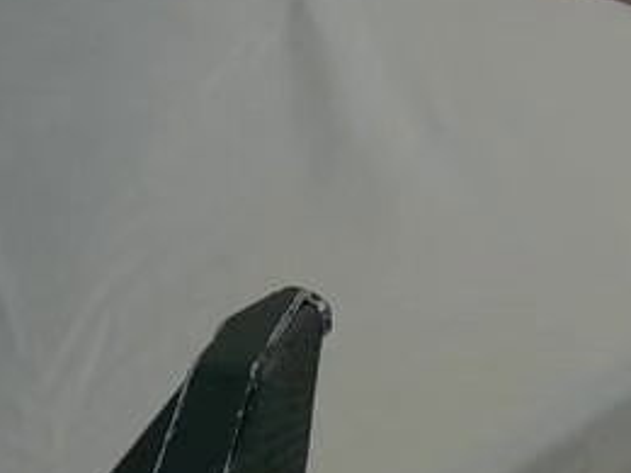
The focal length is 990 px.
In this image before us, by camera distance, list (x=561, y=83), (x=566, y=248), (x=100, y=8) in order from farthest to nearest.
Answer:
(x=100, y=8)
(x=561, y=83)
(x=566, y=248)

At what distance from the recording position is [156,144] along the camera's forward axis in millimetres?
637

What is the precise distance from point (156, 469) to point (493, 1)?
547 mm

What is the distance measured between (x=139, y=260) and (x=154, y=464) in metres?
0.510

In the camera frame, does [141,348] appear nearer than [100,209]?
Yes

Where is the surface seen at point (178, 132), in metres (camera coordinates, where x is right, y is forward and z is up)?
(-0.083, 0.635, 0.065)

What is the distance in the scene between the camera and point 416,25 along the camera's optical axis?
23.70 inches

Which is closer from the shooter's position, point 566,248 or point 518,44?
point 566,248

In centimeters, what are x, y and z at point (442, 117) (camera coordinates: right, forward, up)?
(7.2, 54.8, 6.7)

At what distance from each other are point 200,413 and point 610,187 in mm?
428

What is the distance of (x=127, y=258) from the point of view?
589mm

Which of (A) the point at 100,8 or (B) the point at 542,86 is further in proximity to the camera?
(A) the point at 100,8

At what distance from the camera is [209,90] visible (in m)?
0.646

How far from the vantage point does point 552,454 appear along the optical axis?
42.5 cm

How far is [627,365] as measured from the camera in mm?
429

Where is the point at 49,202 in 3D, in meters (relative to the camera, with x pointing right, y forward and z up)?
(-0.163, 0.649, 0.022)

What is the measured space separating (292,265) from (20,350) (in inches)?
6.56

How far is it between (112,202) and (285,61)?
0.447 ft

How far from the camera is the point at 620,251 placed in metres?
0.460

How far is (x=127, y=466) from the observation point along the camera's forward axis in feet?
0.269

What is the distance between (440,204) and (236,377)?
433 millimetres

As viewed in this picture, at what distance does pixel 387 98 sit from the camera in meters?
0.573

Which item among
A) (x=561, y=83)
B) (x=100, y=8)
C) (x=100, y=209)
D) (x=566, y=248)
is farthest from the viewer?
(x=100, y=8)
